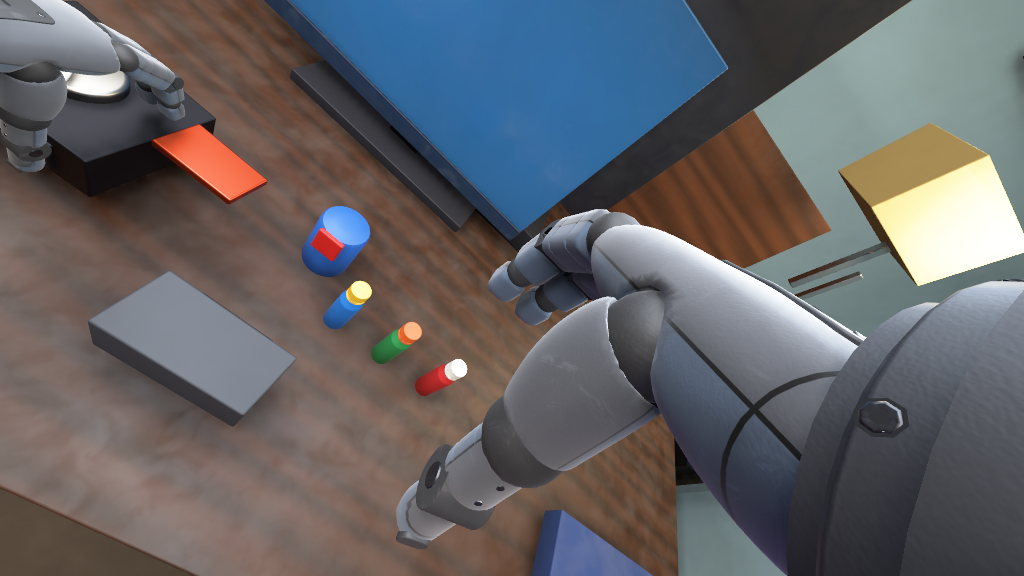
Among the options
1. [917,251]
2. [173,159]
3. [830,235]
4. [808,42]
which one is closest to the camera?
[173,159]

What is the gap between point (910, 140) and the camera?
1.874 ft

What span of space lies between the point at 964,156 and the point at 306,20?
924 millimetres

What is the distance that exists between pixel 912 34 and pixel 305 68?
5.112 ft

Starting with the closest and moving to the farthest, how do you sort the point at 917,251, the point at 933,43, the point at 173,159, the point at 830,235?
the point at 173,159 < the point at 917,251 < the point at 933,43 < the point at 830,235

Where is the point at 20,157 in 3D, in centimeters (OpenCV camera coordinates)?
(-34.0, -9.0, 25.2)

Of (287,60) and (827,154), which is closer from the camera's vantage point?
(287,60)

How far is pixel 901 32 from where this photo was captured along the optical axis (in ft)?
3.366

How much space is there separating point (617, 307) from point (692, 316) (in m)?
0.017

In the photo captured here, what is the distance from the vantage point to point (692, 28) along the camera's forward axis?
0.407m

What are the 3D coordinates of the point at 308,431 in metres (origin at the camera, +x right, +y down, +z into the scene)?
(-0.209, 0.148, 0.375)

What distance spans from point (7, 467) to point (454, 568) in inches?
14.83

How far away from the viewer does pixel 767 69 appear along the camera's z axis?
1.352 feet

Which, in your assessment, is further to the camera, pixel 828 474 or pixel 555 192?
pixel 555 192

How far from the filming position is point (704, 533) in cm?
185.5

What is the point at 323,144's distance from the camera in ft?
1.785

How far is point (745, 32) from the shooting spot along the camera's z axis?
398 millimetres

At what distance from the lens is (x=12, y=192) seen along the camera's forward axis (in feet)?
1.013

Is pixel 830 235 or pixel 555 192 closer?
pixel 555 192

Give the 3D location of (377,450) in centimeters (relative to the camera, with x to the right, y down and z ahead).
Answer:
(-15.1, 18.3, 41.0)

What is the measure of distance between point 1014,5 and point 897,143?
908 mm

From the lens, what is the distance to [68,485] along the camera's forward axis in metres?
0.263

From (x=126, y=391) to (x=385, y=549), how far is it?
0.273 m
